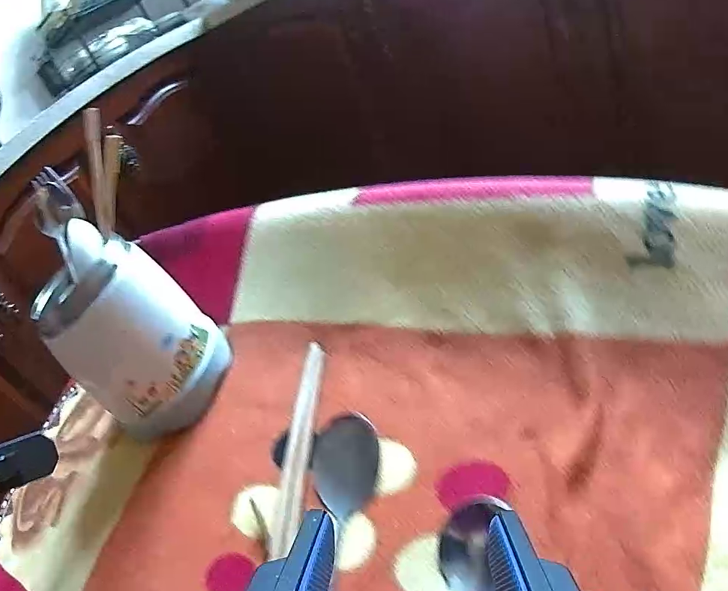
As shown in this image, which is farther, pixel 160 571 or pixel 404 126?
pixel 404 126

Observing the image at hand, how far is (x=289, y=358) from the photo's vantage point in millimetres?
304

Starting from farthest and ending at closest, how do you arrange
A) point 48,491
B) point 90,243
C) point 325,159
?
1. point 325,159
2. point 48,491
3. point 90,243

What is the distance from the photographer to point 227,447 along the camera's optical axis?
271 mm

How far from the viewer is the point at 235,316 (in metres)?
0.355

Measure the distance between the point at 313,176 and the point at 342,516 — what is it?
3.714 feet

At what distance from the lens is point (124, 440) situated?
31.9 cm

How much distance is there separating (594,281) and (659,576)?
0.494 feet

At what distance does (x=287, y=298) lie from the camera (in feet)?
1.085

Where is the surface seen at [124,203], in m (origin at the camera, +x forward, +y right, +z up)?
(0.887, -0.505, 0.222)

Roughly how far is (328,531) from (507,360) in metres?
0.158

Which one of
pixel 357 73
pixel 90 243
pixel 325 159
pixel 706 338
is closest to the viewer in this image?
pixel 706 338

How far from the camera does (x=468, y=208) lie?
0.898ft

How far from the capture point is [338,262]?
1.032 feet

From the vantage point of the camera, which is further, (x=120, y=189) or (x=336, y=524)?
(x=120, y=189)

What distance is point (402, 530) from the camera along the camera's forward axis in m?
0.191

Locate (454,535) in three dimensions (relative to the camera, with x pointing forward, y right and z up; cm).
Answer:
(17.7, 3.9, -10.3)

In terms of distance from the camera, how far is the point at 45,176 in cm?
28.8

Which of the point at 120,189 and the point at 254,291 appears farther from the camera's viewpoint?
the point at 120,189

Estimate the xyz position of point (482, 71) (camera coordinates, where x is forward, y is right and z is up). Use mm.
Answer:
(832, 218, 461)

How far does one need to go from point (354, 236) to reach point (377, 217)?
0.020m

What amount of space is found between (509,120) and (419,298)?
2.487ft

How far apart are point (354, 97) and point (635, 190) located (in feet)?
2.927
